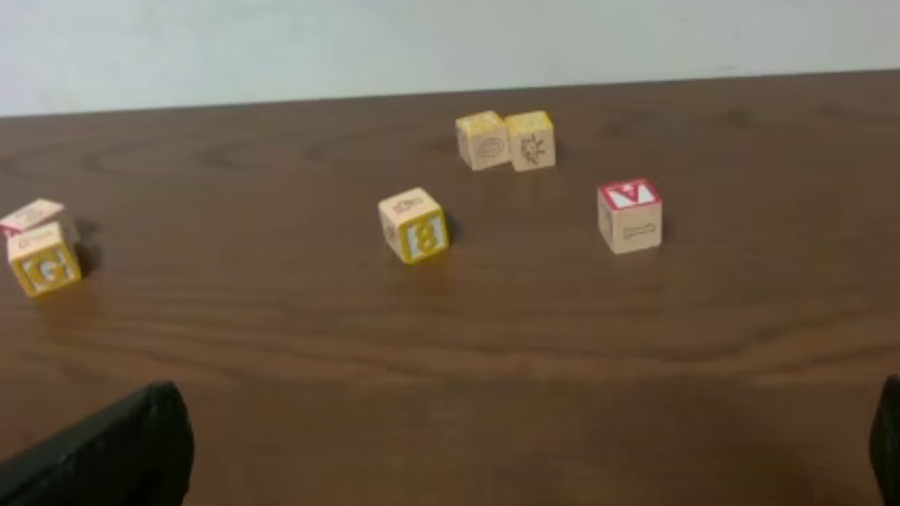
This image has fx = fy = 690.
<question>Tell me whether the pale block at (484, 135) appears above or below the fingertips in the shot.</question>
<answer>above</answer>
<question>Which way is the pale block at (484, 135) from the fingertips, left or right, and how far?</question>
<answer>left: 2.6 centimeters</answer>
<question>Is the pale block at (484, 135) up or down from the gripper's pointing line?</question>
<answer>down</answer>
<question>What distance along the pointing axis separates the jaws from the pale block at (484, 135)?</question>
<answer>38.2 centimeters</answer>
